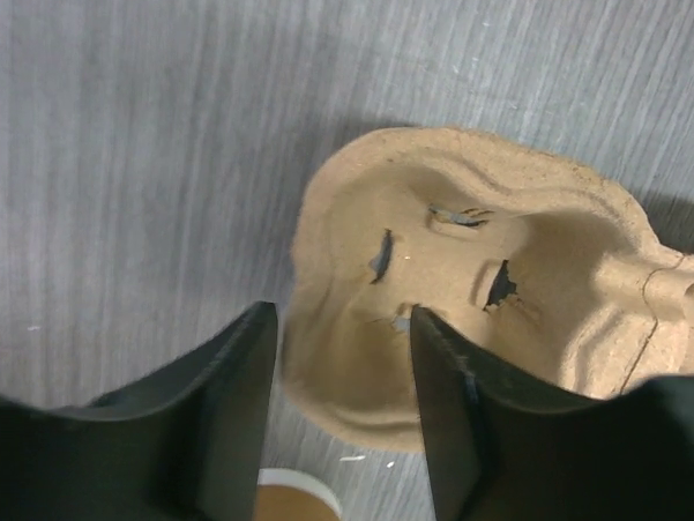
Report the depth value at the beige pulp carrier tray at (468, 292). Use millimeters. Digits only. 176
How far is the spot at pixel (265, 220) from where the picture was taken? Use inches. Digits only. 6.6
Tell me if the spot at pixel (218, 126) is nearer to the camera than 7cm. no
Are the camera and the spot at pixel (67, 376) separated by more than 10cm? yes
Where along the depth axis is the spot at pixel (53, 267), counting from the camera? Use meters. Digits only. 0.175
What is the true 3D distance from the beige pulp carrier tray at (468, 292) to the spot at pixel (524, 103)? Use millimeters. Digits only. 71
